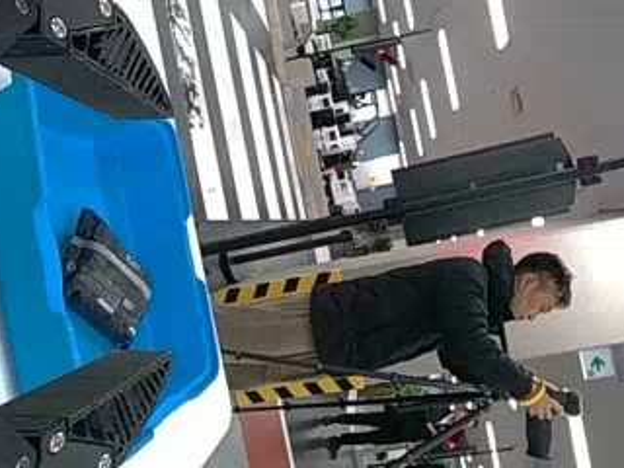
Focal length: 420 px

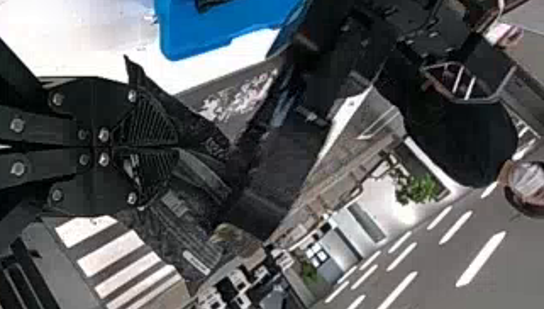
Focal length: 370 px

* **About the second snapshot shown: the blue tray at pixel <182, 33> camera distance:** 1.7 feet
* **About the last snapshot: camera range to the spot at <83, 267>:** 10.3 feet
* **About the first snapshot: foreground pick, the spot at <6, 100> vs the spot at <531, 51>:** The spot at <6, 100>
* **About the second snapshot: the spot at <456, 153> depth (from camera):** 4.5 feet
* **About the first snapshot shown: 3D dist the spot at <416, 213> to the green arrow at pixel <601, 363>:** 8.6 feet
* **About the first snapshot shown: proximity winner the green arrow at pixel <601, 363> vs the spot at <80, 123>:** The spot at <80, 123>
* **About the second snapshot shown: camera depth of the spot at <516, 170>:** 4.3 feet
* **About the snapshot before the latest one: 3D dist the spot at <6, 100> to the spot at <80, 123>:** 0.4 feet
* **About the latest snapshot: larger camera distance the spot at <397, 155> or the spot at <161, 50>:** The spot at <397, 155>
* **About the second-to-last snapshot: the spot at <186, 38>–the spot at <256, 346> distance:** 7.9 feet
